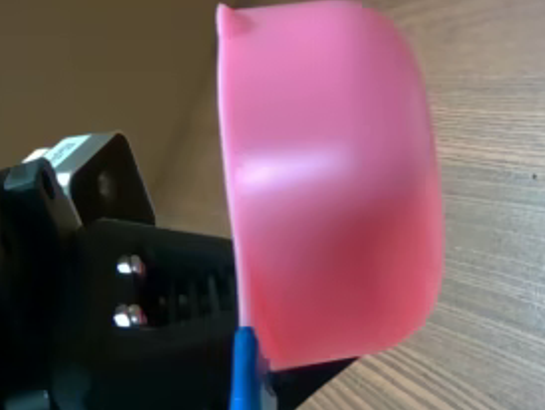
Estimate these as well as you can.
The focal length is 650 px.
the pink scoop seen at [335, 198] width (real): 34 millimetres
